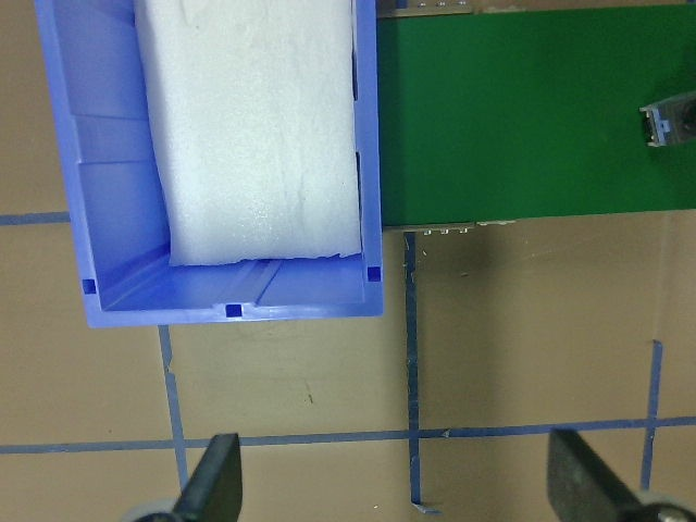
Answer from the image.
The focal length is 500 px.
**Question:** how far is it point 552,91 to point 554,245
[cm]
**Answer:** 15.0 centimeters

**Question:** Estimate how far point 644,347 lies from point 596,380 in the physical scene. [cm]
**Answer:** 5.5 centimeters

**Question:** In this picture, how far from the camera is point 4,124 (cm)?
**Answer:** 44.2 centimeters

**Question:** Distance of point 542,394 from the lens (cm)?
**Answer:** 50.1 centimeters

